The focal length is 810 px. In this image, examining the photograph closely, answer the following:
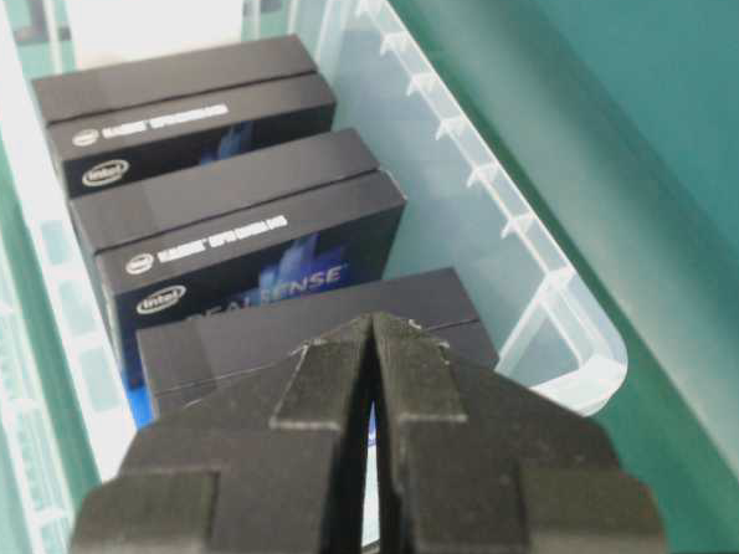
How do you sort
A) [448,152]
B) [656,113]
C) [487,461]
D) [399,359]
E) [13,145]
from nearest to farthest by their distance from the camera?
[487,461], [399,359], [13,145], [448,152], [656,113]

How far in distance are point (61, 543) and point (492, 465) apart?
34.5cm

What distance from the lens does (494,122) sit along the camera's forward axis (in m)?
0.624

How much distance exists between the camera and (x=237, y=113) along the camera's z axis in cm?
41.7

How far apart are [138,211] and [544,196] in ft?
1.048

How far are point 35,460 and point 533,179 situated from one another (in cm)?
38.2

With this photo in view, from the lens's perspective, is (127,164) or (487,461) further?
(127,164)

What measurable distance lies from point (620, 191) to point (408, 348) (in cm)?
47.3

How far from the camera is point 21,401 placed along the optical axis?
0.411m

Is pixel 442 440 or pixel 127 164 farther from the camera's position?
pixel 127 164

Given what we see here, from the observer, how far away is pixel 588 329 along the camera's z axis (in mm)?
328

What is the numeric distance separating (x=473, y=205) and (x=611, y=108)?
0.780 ft

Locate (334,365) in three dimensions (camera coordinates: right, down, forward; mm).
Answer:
(-5, 12, 113)

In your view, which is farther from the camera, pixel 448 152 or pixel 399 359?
pixel 448 152

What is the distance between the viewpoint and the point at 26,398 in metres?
0.413

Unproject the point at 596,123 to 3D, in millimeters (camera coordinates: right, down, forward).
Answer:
(160, -108, 570)

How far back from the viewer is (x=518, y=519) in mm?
72

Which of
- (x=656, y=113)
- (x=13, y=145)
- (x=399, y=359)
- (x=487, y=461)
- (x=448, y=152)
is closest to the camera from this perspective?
(x=487, y=461)

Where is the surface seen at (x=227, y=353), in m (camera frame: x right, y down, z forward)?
(-0.058, 0.031, 0.329)

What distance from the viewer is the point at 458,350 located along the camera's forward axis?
1.160 ft

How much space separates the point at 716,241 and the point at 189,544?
49.3 centimetres

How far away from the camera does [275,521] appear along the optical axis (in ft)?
0.235

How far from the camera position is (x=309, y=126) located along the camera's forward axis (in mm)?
439
